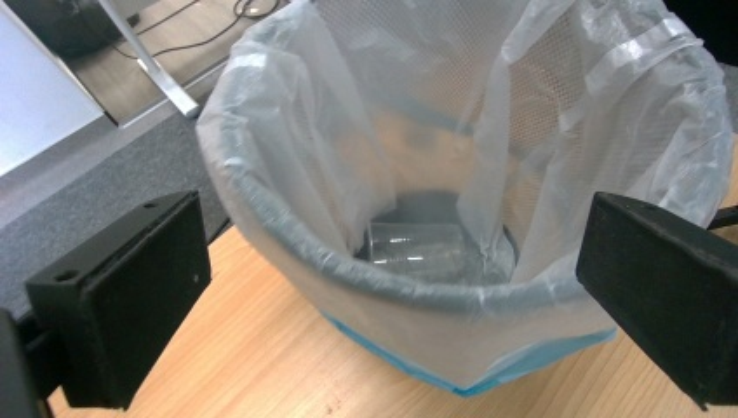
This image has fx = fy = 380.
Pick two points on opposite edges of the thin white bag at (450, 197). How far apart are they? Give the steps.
Physical size ~ 20.2 cm
Edges: (220, 197), (723, 197)
Size in pixels = 723 - 220 = 503 px
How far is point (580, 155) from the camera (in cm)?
26.0
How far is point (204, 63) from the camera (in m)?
1.654
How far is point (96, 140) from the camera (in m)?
1.489
